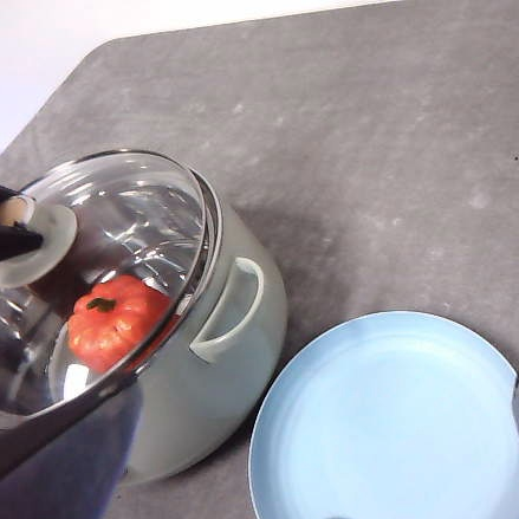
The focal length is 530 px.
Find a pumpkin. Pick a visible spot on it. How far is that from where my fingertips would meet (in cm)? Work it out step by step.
Where the fingertips would meet: pixel (329, 384), depth: about 13.4 cm
Pumpkin: pixel (118, 322), depth: about 39.4 cm
Ahead = object depth - fingertip depth = 39.4 - 13.4 = 26.0 cm
Right of the fingertips: about -15.6 cm
Down from the fingertips: about 0.4 cm
Distance = sqrt(ahead^2 + right^2 + down^2) = sqrt(26.0^2 + (-15.6)^2 + 0.4^2) = 30.3 cm
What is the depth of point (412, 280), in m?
0.46
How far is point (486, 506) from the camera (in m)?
0.34
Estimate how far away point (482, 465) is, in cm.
35.2
